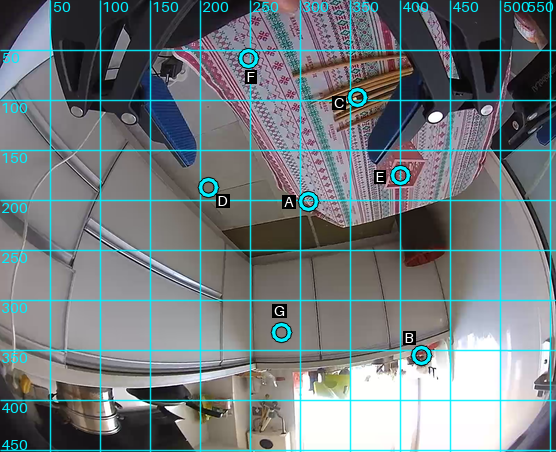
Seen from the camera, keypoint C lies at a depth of 12.4 inches.
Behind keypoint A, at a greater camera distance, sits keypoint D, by 12.3 inches.
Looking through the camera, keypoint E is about 15.2 inches away.
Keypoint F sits 10.0 inches from the camera.
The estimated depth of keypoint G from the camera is 45.8 inches.
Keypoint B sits 47.6 inches from the camera.
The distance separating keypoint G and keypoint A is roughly 36.5 inches.
